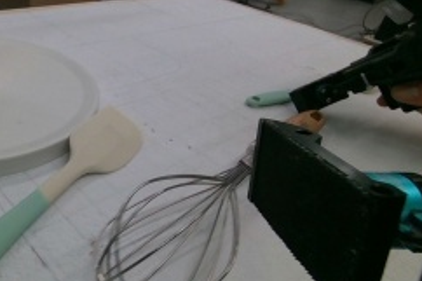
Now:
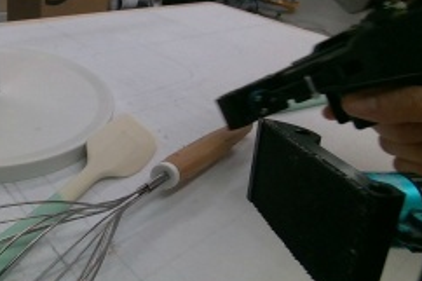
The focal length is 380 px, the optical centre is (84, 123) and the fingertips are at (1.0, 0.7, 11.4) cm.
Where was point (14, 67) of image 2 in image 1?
out of view
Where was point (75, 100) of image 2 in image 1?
[60, 92]
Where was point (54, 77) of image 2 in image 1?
[39, 68]
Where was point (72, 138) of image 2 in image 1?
[55, 132]
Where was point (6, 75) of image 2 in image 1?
out of view
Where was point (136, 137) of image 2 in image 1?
[122, 130]
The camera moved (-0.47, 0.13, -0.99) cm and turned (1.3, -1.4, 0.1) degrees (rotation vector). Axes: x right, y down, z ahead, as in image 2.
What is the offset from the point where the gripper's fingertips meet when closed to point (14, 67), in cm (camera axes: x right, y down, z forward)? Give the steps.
In image 1: out of view, so can't triangulate
Estimated depth ≈ 35.9 cm
Right of the camera = (x − centre x) × depth / focal length = (14 − 84) × 35.9 / 380 = -6.6 cm
Down from the camera = (y − centre y) × depth / focal length = (67 − 123) × 35.9 / 380 = -5.3 cm
Offset = (right, down, depth) − fingertips = (-6.6, -5.3, 35.9) − (1.0, 0.7, 11.4) = (-7.6, -6.0, 24.5) cm
Between the fingers? no
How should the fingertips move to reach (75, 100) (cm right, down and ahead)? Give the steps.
In image 1: (60, 92)
Lens distortion: small
Without the rotation = (60, 92) rotated by (-1.3, 1.4, -0.1) degrees = (69, 101)
Shift in x = 69 − 75 = -6 px, too small to triangulate
Estimated depth ≈ 31.6 cm
Right of the camera = (x − centre x) × depth / focal length = (75 − 84) × 31.6 / 380 = -0.7 cm
Down from the camera = (y − centre y) × depth / focal length = (100 − 123) × 31.6 / 380 = -1.9 cm
Offset = (right, down, depth) − fingertips = (-0.7, -1.9, 31.6) − (1.0, 0.7, 11.4) = (-1.7, -2.6, 20.2) cm
Between the fingers? no
